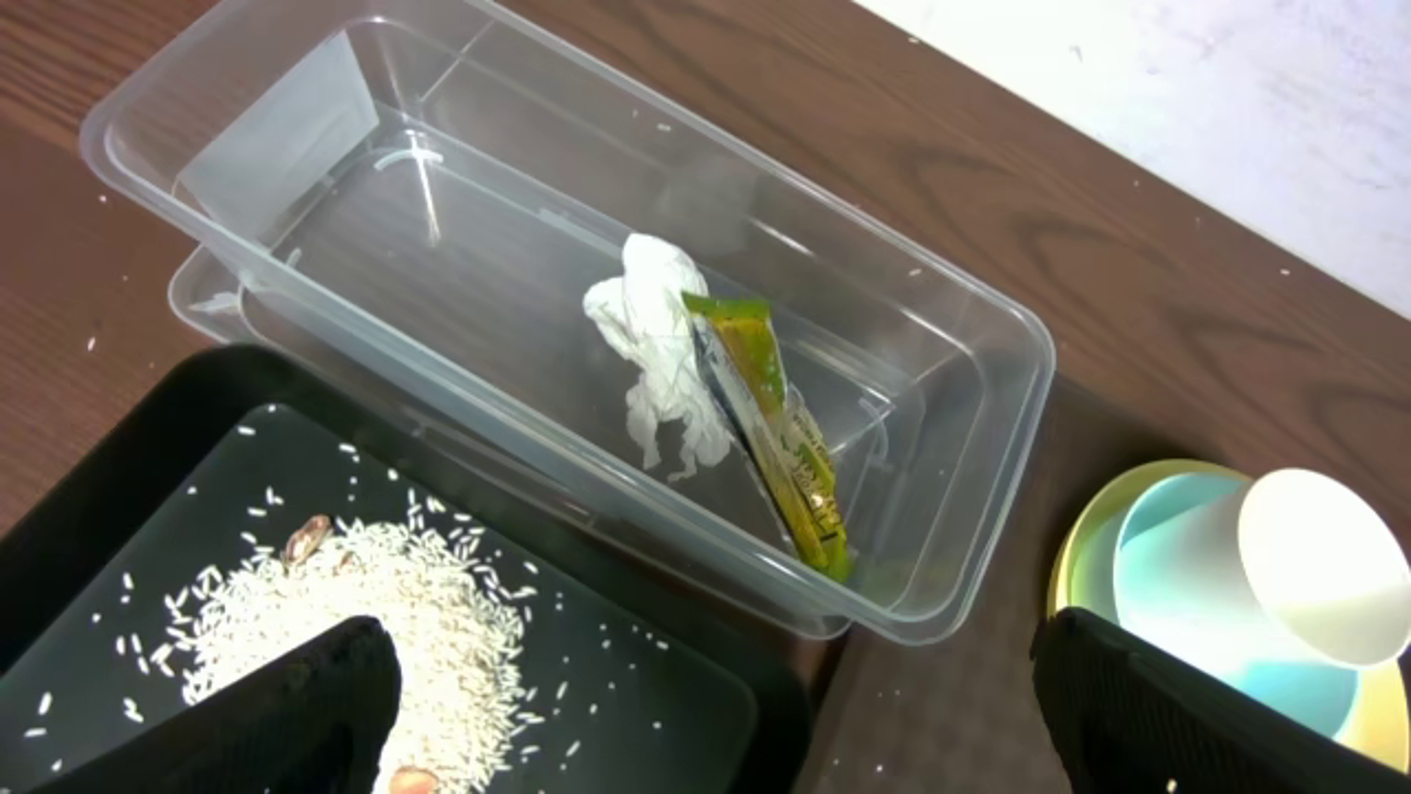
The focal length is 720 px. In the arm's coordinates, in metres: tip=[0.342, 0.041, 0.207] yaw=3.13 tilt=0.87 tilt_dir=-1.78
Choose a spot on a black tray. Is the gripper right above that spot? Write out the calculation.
Black tray: pixel (708, 687)
Where the gripper would land: (584, 677)
Gap right in the picture ≈ 0.052 m
Gap up in the picture ≈ -0.003 m
Picture right, in the arm's axes = (cos(yaw), sin(yaw)) = (cos(3.13), sin(3.13)) = (-1.000, 0.012)
Picture up, in the arm's axes = (-sin(yaw), cos(yaw)) = (-0.012, -1.000)
Move = gap right × picture right + gap up × picture up = 0.052 × (-1.000, 0.012) + (-0.003) × (-0.012, -1.000) = (-0.052, 0.004) m
Goal = tip + move = (0.342, 0.041) + (-0.052, 0.004) = (0.290, 0.045) m
Length of the move = √((-0.052)² + 0.004²) = 0.052 m
Lined up (within 0.02 m)? 0.052 ≥ 0.02, so no
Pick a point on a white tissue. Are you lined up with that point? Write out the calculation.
White tissue: pixel (633, 307)
Where the gripper would land: (584, 677)
Gap right in the picture ≈ 0.007 m
Gap up in the picture ≈ 0.149 m
Picture right, in the arm's axes = (cos(yaw), sin(yaw)) = (cos(3.13), sin(3.13)) = (-1.000, 0.012)
Picture up, in the arm's axes = (-sin(yaw), cos(yaw)) = (-0.012, -1.000)
Move = gap right × picture right + gap up × picture up = 0.007 × (-1.000, 0.012) + 0.149 × (-0.012, -1.000) = (-0.009, -0.149) m
Goal = tip + move = (0.342, 0.041) + (-0.009, -0.149) = (0.333, -0.108) m
Length of the move = √((-0.009)² + (-0.149)²) = 0.149 m
Lined up (within 0.02 m)? 0.149 ≥ 0.02, so no
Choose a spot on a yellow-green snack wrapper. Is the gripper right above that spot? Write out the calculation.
Yellow-green snack wrapper: pixel (737, 349)
Where the gripper would land: (584, 677)
Gap right in the picture ≈ 0.051 m
Gap up in the picture ≈ 0.131 m
Picture right, in the arm's axes = (cos(yaw), sin(yaw)) = (cos(3.13), sin(3.13)) = (-1.000, 0.012)
Picture up, in the arm's axes = (-sin(yaw), cos(yaw)) = (-0.012, -1.000)
Move = gap right × picture right + gap up × picture up = 0.051 × (-1.000, 0.012) + 0.131 × (-0.012, -1.000) = (-0.053, -0.130) m
Goal = tip + move = (0.342, 0.041) + (-0.053, -0.130) = (0.289, -0.089) m
Length of the move = √((-0.053)² + (-0.130)²) = 0.140 m
Lined up (within 0.02 m)? 0.140 ≥ 0.02, so no
